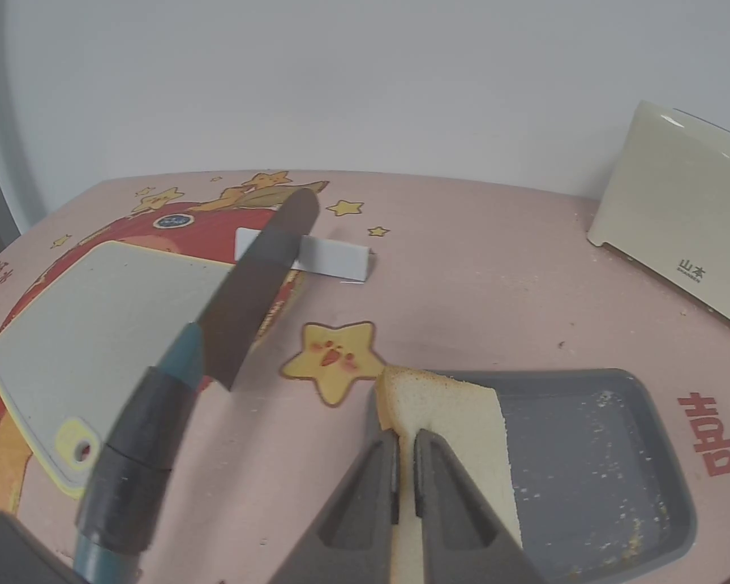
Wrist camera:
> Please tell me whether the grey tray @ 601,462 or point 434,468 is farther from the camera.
the grey tray @ 601,462
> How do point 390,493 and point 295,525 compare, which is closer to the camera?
point 390,493
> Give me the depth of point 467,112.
about 0.335 m
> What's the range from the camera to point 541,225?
about 0.289 m
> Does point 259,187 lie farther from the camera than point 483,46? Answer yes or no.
yes
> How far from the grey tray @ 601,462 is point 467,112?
about 0.401 m
